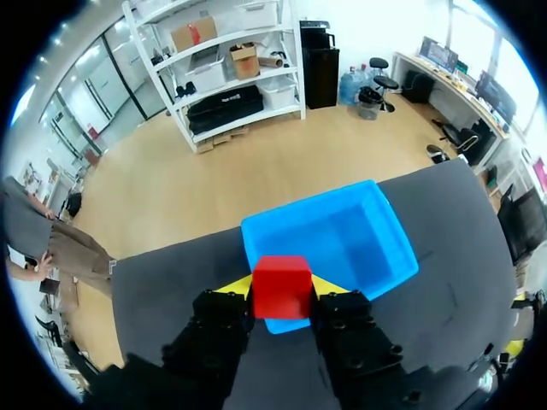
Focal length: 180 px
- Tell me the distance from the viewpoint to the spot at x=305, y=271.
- 9 cm
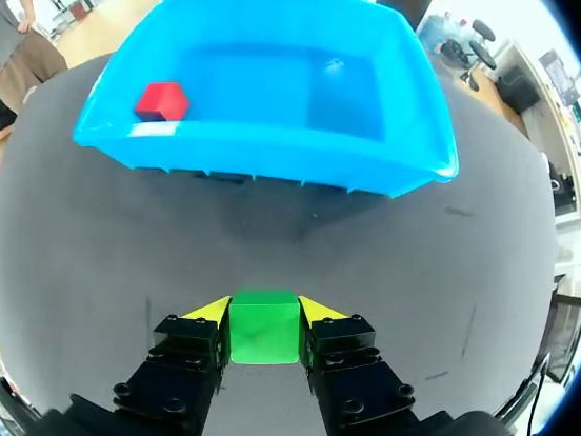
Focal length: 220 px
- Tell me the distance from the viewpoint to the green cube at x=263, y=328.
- 9 cm
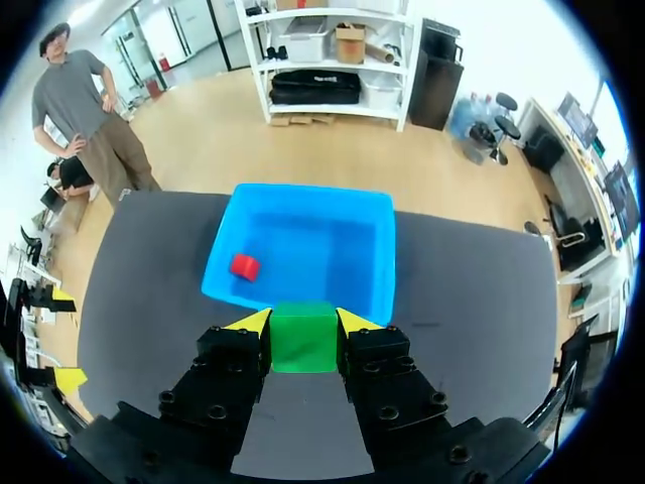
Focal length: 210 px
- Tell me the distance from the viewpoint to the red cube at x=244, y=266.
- 28 cm
